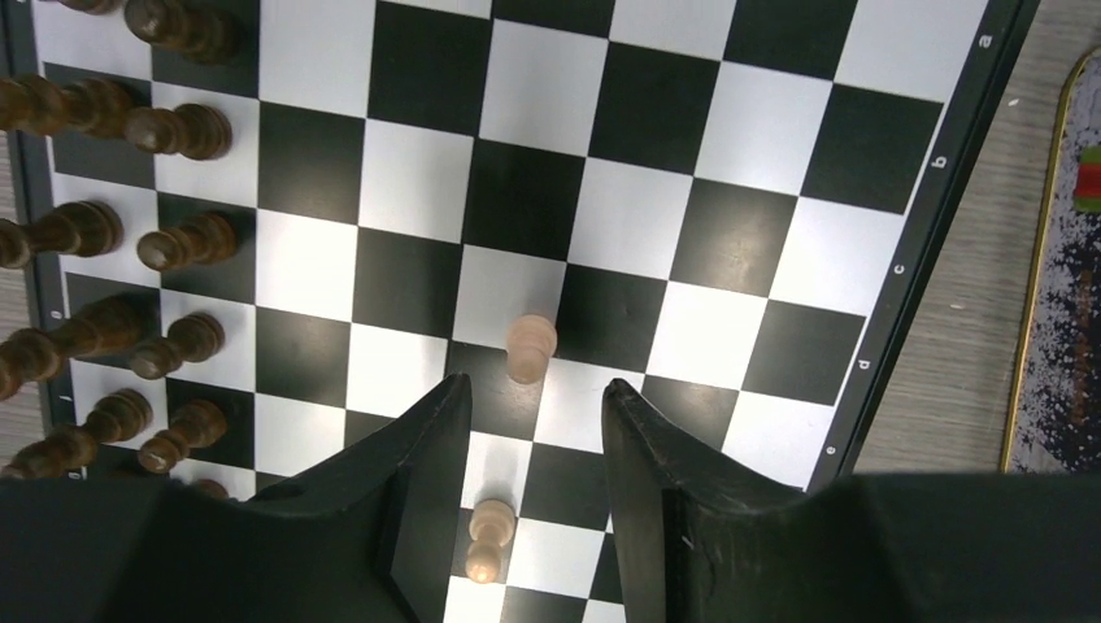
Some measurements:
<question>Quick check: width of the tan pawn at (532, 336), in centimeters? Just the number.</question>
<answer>1.4</answer>
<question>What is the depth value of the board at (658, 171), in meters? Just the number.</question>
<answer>0.163</answer>
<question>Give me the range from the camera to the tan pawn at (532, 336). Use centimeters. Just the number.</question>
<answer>16.8</answer>
